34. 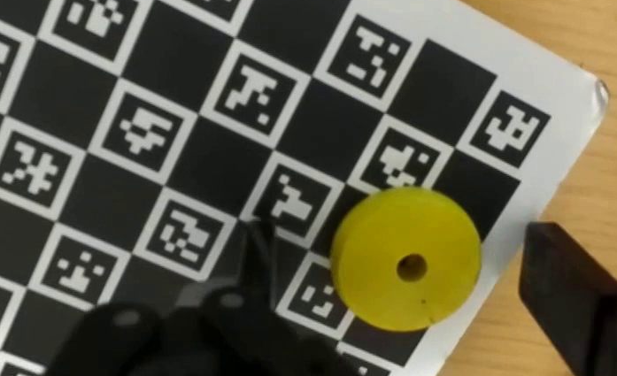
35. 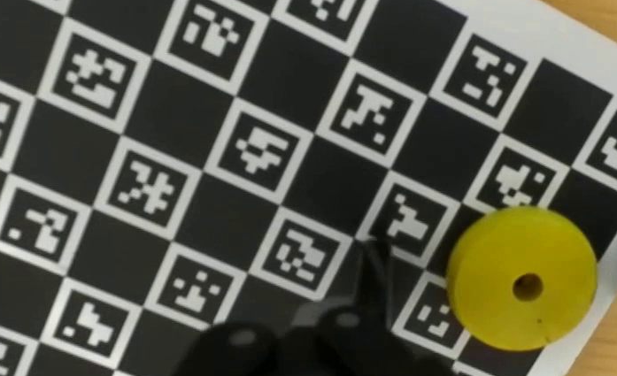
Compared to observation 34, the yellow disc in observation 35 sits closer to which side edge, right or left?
right
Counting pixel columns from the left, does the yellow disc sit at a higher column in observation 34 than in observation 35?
no
